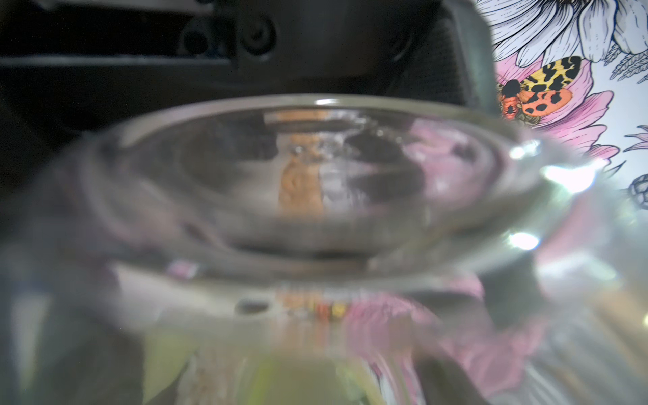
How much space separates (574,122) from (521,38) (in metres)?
0.17

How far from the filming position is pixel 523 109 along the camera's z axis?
0.39 metres

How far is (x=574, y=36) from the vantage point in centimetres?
36.2

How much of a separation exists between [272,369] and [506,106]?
0.53 metres

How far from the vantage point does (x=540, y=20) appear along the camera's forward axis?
0.39m

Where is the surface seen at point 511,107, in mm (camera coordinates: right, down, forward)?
(336, -169, 395)

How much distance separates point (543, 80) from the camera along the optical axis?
1.236 ft

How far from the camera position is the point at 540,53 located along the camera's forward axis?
382 millimetres

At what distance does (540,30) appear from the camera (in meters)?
0.39

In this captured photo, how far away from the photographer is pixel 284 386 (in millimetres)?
66

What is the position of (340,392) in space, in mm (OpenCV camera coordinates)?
(8, 57, 77)

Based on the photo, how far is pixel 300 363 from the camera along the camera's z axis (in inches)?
2.53

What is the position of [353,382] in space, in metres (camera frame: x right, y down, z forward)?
(0.011, 0.048, 0.069)

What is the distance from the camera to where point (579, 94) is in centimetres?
35.0
